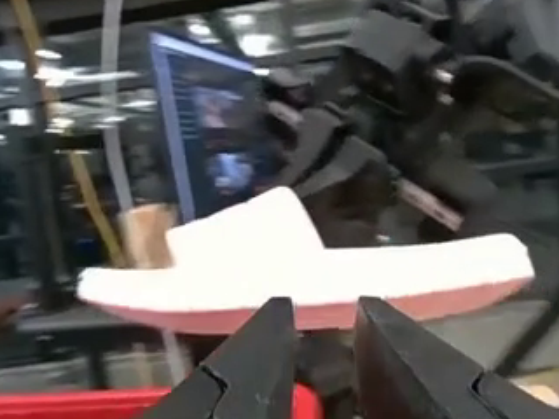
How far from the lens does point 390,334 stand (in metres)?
0.085

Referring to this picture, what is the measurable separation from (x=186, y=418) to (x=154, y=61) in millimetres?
916

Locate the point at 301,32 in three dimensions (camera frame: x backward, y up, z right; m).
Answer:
(-3.431, 1.065, 0.130)

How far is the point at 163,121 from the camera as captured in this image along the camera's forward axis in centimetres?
92.7

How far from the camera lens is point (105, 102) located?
342.0 cm

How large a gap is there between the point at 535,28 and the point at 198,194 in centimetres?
73.7

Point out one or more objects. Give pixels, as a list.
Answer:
- lifted slide [304,274]

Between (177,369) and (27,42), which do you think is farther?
(27,42)

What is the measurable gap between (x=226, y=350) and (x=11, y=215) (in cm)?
387.7

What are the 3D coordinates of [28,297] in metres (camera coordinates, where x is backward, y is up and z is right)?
(-2.146, -0.339, -0.962)

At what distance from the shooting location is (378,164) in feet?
1.162

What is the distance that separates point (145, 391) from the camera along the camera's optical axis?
1.879ft

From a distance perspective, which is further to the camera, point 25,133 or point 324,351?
point 25,133

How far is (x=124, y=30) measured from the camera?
3357 mm

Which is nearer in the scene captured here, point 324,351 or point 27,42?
point 324,351

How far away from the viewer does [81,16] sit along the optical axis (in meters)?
3.275

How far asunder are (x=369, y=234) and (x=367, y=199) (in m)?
0.029

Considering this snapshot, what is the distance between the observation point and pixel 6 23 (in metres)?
3.217
